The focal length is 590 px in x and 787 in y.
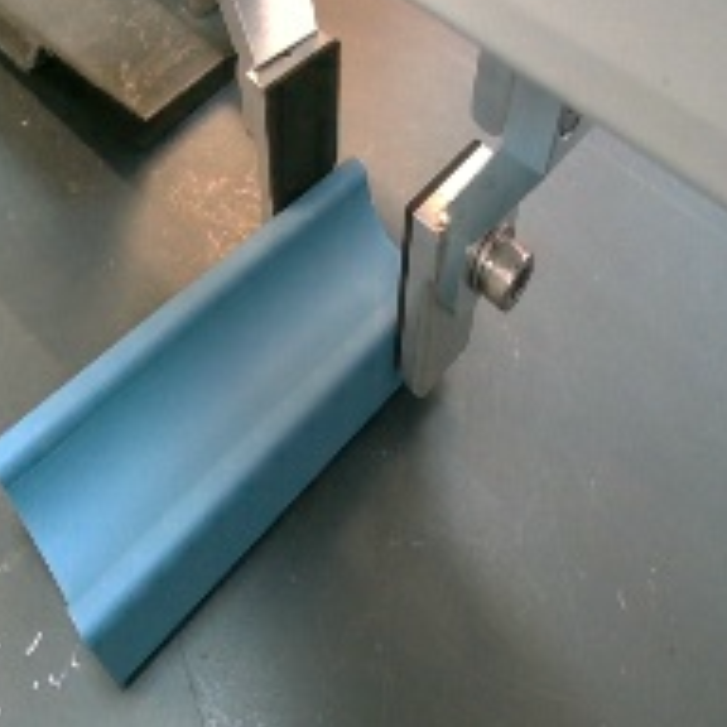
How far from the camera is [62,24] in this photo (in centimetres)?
19.4

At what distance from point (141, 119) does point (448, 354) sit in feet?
0.346

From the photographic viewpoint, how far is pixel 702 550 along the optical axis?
14.0 cm

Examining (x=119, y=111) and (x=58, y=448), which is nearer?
(x=58, y=448)

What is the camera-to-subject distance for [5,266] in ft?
0.511

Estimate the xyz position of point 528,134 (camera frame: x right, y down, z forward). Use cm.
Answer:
(3.1, -3.2, 11.3)

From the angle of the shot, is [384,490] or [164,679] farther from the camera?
[384,490]

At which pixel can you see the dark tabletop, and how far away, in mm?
[581, 641], 127 mm

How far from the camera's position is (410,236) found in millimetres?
125

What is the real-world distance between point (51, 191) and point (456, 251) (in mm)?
121

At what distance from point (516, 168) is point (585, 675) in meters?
0.082

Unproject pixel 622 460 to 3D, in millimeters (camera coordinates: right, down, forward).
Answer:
(64, 18, 149)

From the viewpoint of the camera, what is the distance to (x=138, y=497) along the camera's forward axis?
0.394 feet

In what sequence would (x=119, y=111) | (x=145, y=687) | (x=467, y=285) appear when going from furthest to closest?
(x=119, y=111) > (x=467, y=285) > (x=145, y=687)

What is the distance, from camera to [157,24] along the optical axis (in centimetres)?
19.8

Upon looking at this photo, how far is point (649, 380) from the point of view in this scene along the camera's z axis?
16.1 centimetres

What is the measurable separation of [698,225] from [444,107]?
0.085 metres

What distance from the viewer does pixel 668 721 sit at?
0.398 ft
